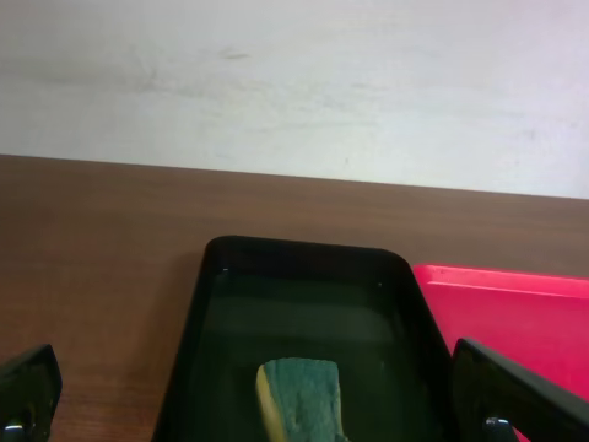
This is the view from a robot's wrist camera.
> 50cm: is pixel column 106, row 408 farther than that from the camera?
no
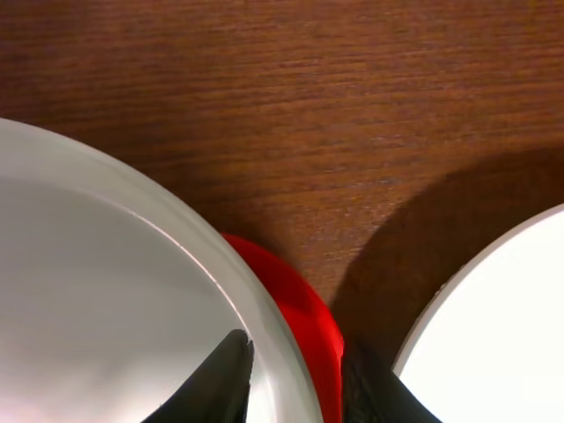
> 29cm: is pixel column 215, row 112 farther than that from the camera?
no
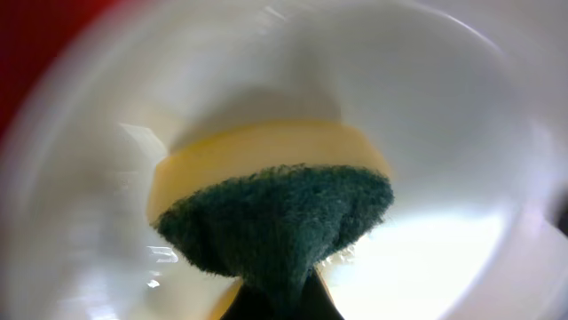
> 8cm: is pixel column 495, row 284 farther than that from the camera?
yes
